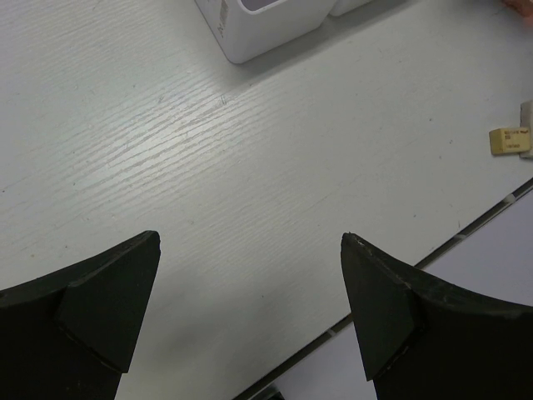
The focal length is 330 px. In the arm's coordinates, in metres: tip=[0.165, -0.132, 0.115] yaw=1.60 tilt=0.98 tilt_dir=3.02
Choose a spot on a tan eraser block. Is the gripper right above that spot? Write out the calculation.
Tan eraser block: at (508, 141)
Going straight down, the gripper lands at: (223, 235)
Gap right in the image ≈ 0.258 m
Gap up in the image ≈ 0.086 m
Image right, in the arm's axes = (cos(yaw), sin(yaw)) = (cos(1.60), sin(1.60)) = (-0.029, 1.000)
Image up, in the arm's axes = (-sin(yaw), cos(yaw)) = (-1.000, -0.029)
Move = gap right × image right + gap up × image up = 0.258 × (-0.029, 1.000) + 0.086 × (-1.000, -0.029) = (-0.093, 0.256) m
New position = tip + move = (0.165, -0.132) + (-0.093, 0.256) = (0.072, 0.124) m
Distance to move = √((-0.093)² + 0.256²) = 0.272 m
Lined up (within 0.02 m)? 0.272 ≥ 0.02, so no
